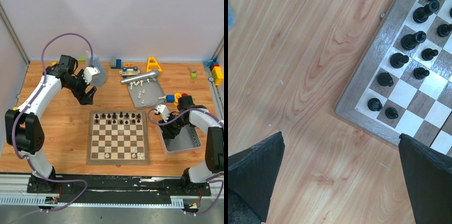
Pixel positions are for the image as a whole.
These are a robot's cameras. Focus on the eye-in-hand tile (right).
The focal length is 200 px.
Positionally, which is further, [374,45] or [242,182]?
[374,45]

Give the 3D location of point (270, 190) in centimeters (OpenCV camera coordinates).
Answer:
(-4.2, 4.7, 12.2)

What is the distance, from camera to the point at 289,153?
0.990 ft

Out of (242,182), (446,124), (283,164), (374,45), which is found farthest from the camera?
(283,164)

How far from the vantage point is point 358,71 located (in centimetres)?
26.2

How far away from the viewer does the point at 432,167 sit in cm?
9.4

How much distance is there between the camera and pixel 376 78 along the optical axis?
0.265 meters

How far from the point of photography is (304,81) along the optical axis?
11.24 inches

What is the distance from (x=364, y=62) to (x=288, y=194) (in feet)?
0.748

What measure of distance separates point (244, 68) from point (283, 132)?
0.104 m

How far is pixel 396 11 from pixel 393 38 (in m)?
0.033

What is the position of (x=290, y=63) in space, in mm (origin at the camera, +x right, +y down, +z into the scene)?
(-68, -67, 281)

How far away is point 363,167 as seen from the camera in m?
0.311

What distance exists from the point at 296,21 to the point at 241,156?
227 millimetres

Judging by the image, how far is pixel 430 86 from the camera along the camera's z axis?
0.884 ft

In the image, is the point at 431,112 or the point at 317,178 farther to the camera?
the point at 317,178

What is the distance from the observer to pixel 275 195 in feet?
1.024
